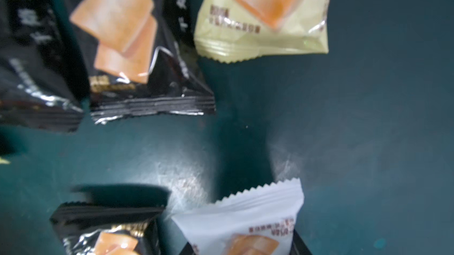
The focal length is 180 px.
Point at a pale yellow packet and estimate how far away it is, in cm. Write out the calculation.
Pixel: (257, 18)
Endpoints: (196, 21), (326, 21)
Size in pixels = 326 - 196 = 130 px
Actual size ~ 5.1 cm
Distance from the camera = focal length * actual size / size in pixels = 180 * 5.1 / 130 = 7.1 cm
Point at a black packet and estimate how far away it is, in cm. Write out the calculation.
Pixel: (109, 8)
Endpoints: (84, 59), (191, 34)
Size in pixels = sqrt((191 - 84)**2 + (59 - 34)**2) = 110 px
Actual size ~ 3.9 cm
Distance from the camera = focal length * actual size / size in pixels = 180 * 3.9 / 110 = 6.4 cm
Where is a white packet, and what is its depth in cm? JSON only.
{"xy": [238, 232], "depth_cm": 6.7}
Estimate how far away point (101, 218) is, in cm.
9.5
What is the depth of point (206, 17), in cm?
7.0
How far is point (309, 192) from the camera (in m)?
0.115
